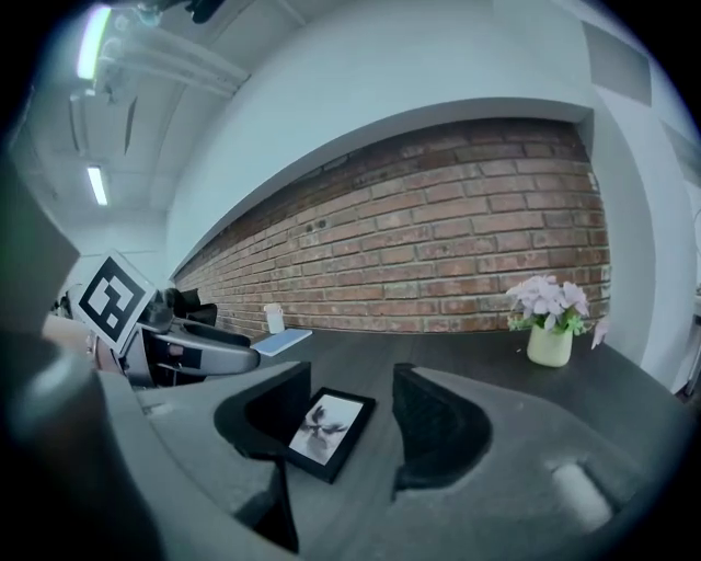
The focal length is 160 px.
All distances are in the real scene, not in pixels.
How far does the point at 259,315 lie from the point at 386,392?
925 mm

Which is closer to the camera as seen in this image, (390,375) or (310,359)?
(390,375)

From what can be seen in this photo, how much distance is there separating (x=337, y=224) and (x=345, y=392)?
555mm

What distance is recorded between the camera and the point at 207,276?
1.364m

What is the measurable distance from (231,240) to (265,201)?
472 mm

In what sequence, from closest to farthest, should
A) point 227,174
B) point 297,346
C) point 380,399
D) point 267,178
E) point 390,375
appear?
point 380,399 → point 390,375 → point 297,346 → point 267,178 → point 227,174

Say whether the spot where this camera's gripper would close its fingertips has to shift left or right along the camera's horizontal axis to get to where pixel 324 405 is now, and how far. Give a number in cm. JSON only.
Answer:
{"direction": "left", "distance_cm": 4.1}

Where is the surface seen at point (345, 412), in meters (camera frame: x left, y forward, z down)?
(0.010, 0.233, 0.220)

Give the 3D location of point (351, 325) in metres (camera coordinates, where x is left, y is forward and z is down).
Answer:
(0.003, 0.641, 0.180)

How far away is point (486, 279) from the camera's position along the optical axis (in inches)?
16.19

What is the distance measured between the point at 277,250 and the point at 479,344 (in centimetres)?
90.4

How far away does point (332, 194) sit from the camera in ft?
2.035

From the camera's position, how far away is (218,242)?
1.157 m

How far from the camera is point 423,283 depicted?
0.502 metres

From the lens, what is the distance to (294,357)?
1.520 ft

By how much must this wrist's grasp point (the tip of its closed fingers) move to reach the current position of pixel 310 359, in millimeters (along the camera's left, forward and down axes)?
(112, 337, 176)

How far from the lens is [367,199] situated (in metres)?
0.558

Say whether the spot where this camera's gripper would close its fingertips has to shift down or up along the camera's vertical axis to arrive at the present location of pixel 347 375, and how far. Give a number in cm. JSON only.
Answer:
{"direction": "down", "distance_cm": 16.7}

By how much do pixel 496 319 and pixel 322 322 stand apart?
64.9cm

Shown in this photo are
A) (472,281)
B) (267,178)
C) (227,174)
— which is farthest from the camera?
(227,174)

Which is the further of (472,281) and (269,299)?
(269,299)

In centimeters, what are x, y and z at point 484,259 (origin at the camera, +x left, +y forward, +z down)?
(-39.2, 40.9, -6.4)

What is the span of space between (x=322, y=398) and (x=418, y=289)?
410 mm

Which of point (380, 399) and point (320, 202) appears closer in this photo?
point (380, 399)

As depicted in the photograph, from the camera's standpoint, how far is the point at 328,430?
0.653 feet

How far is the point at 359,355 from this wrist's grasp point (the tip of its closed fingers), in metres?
0.370

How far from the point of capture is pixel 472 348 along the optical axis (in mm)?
354
